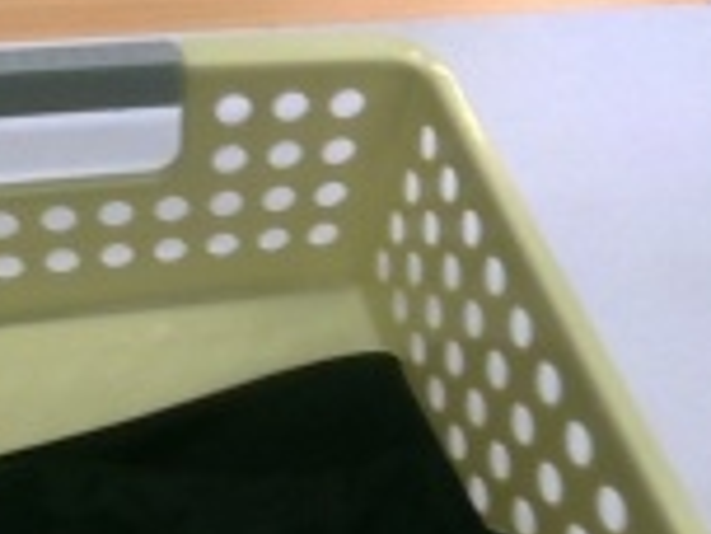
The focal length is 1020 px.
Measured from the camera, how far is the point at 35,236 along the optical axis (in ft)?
0.863

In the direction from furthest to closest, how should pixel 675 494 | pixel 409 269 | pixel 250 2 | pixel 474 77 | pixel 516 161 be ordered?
pixel 250 2 > pixel 474 77 > pixel 516 161 > pixel 409 269 > pixel 675 494

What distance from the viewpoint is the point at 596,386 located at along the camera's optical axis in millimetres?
202

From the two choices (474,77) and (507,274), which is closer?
(507,274)

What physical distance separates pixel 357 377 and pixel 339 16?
224 mm

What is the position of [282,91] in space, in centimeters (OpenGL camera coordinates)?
(-1.9, 4.4, -25.7)

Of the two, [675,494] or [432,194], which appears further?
[432,194]

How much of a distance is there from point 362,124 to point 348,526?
0.106 meters

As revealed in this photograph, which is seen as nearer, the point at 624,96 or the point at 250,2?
the point at 624,96

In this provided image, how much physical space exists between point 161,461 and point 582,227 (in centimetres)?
17.7

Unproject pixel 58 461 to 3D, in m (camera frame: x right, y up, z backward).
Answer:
(-0.069, -0.045, -0.230)

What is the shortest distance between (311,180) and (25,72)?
0.274 feet

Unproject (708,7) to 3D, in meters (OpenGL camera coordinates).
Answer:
(0.152, 0.112, -0.457)

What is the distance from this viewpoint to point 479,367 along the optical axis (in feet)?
0.801

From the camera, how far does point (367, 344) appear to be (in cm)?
29.9

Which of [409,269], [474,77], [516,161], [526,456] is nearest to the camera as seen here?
[526,456]

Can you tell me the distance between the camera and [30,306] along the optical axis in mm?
279

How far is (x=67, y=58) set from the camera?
237 millimetres

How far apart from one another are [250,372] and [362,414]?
43mm

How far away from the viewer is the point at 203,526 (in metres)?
0.222

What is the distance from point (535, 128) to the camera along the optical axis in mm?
383

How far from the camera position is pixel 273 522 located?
8.88 inches

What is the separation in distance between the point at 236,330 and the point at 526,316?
99 mm
